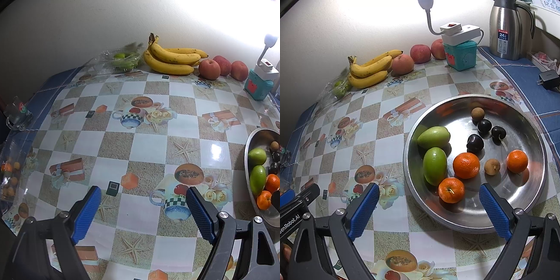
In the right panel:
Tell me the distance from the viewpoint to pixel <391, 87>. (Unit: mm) 368 millimeters
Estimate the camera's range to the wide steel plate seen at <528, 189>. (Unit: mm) 138 millimeters
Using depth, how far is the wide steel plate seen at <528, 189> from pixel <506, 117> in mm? 139 millimeters
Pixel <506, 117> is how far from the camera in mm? 210 millimeters
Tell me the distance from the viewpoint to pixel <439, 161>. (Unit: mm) 184 millimeters
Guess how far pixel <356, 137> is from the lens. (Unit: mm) 303 millimeters
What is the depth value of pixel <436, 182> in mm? 183 millimeters
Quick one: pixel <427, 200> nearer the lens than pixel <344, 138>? Yes
